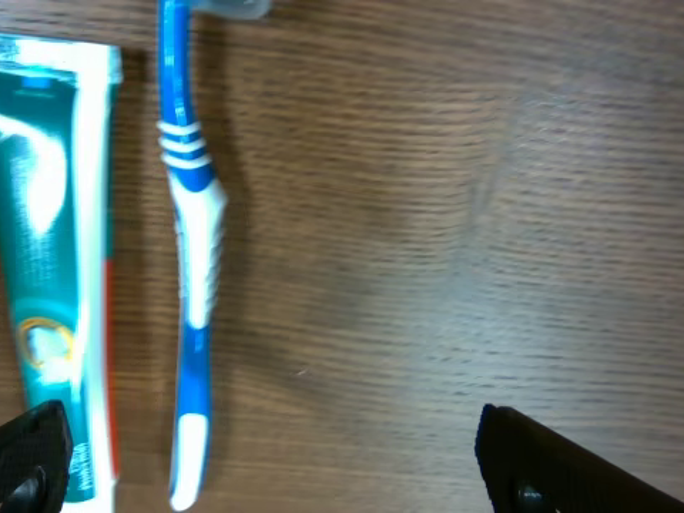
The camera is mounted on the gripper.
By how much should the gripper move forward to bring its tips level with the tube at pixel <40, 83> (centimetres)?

2.9cm.

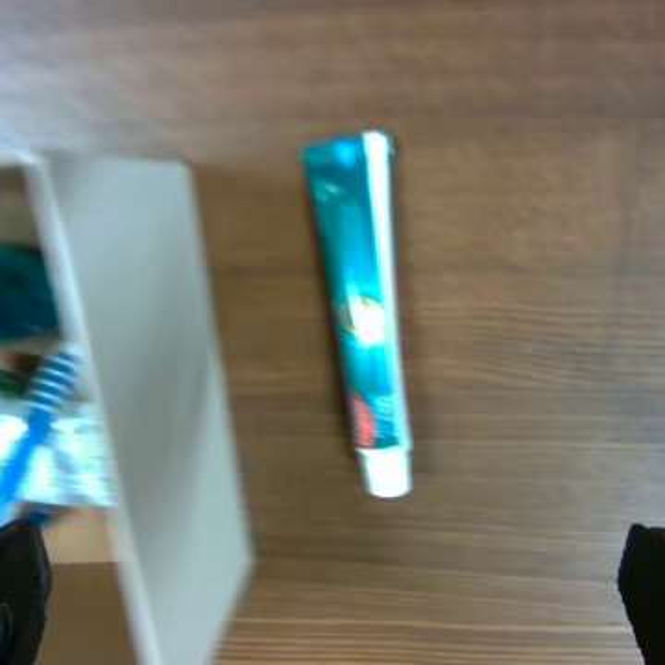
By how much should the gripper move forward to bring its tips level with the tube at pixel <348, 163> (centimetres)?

16.7cm.

